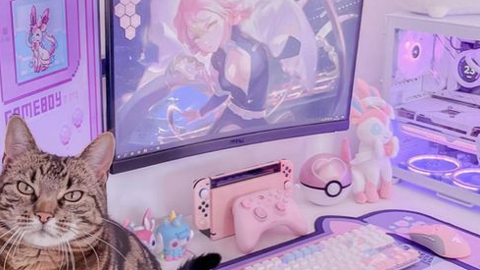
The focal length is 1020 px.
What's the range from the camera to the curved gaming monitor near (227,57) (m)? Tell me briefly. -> Somewhere near 1.67 m.
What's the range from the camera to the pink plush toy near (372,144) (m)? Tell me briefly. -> Somewhere near 1.89 m.
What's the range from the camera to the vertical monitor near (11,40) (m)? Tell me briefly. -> Somewhere near 1.27 m.
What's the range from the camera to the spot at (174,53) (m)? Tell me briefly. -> Somewhere near 1.61 m.
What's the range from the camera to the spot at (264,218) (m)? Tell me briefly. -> Somewhere near 1.72 m.
